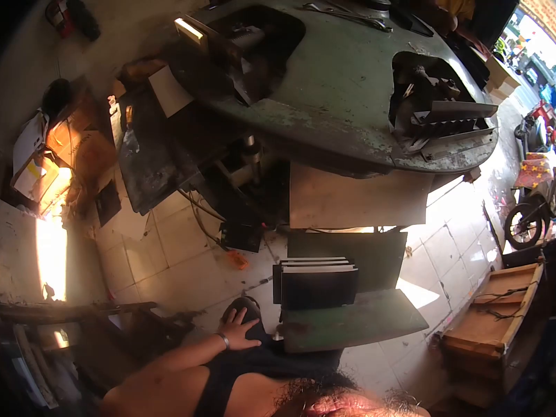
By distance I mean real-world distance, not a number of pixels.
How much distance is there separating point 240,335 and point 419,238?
1.146 m

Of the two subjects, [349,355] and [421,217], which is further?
[349,355]

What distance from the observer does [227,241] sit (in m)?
1.126

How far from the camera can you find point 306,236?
679 millimetres

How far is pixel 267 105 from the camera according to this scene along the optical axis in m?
0.348

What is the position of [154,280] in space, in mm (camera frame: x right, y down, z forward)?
(-717, 408, 1039)

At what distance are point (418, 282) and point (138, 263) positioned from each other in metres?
1.666

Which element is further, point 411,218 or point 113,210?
point 113,210

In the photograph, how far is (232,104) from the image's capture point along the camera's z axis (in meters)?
0.352

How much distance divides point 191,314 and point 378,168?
1101 mm

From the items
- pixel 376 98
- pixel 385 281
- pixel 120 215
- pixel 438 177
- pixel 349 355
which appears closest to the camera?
pixel 376 98

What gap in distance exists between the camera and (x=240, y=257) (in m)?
1.093

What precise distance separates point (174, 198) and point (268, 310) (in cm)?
82.2

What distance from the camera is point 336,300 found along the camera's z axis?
0.636m

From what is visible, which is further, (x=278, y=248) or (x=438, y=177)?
(x=278, y=248)

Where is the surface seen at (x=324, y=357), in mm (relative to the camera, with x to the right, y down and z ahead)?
(126, 428, 500)

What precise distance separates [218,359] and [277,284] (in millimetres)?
307

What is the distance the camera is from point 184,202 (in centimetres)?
117.3

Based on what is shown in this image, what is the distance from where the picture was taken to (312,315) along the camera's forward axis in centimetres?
61.4

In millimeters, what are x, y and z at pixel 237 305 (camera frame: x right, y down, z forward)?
(-142, 328, 672)

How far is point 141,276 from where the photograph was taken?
103.1 centimetres

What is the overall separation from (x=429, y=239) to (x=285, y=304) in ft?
3.445

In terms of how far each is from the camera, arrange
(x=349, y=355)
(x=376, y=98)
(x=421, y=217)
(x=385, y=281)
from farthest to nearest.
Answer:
(x=349, y=355) > (x=385, y=281) > (x=421, y=217) > (x=376, y=98)
